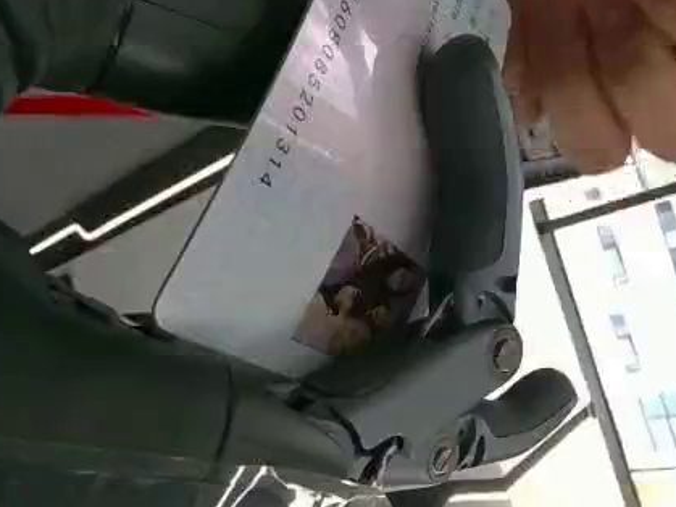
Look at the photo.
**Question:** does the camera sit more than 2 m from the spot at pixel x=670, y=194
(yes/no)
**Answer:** yes

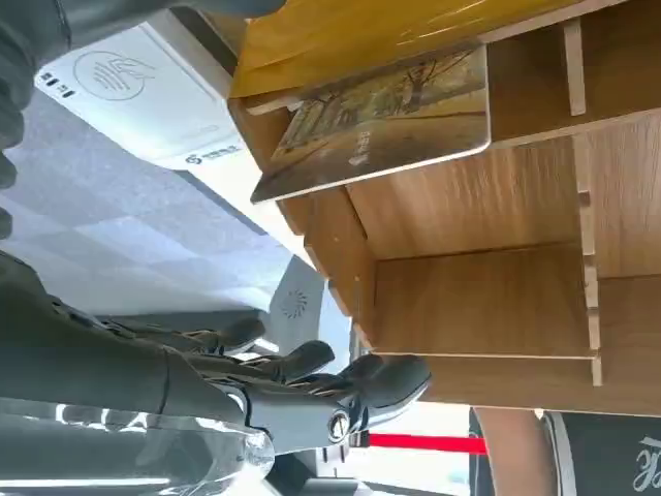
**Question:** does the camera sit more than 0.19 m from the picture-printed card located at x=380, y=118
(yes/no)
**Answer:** no

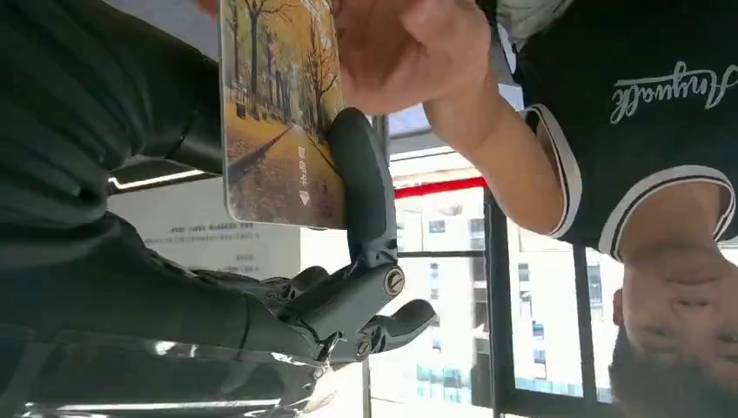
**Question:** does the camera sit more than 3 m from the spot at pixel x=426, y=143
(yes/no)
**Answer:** yes

